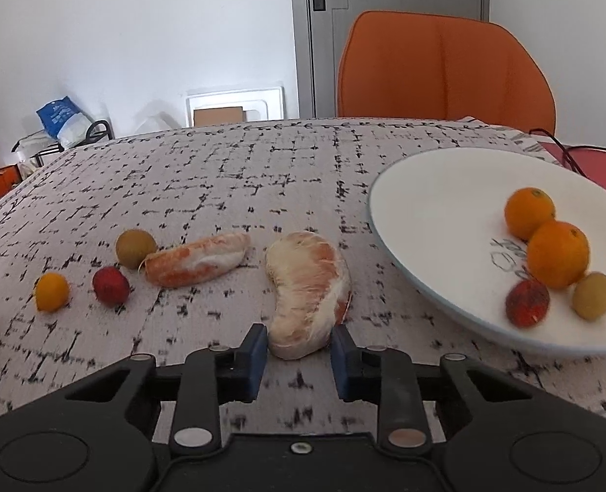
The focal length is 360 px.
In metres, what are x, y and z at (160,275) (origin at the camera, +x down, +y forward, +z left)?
(0.018, 0.204, 0.085)

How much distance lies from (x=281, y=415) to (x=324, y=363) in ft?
0.105

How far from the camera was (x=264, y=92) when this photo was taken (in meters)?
1.554

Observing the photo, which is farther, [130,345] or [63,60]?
[63,60]

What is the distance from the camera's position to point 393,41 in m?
0.607

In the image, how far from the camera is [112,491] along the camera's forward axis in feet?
0.127

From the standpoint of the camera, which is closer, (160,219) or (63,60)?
(160,219)

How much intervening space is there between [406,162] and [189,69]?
160.0 cm

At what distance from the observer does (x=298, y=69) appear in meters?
1.493

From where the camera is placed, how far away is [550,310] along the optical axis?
16.4 cm

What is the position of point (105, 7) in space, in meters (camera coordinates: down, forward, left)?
(-1.164, 1.302, 0.961)

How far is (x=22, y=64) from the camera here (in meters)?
1.419

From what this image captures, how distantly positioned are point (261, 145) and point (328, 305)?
10.38 inches

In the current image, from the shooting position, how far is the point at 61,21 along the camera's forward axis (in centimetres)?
131.3

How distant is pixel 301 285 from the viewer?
0.560 ft

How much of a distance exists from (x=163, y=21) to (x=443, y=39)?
1.343m
